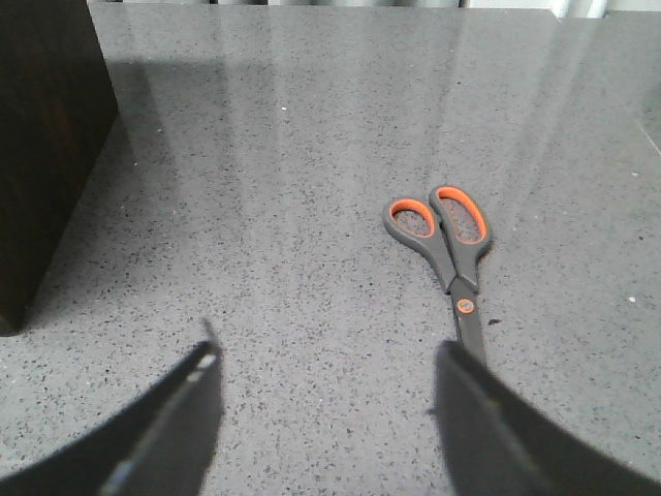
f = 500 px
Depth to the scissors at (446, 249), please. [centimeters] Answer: 36.1 centimetres
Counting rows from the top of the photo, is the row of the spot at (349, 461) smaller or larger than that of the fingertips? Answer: larger
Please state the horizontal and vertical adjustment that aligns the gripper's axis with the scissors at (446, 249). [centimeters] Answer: 8.3 centimetres right, then 6.4 centimetres down
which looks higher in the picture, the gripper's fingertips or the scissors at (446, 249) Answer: the scissors at (446, 249)
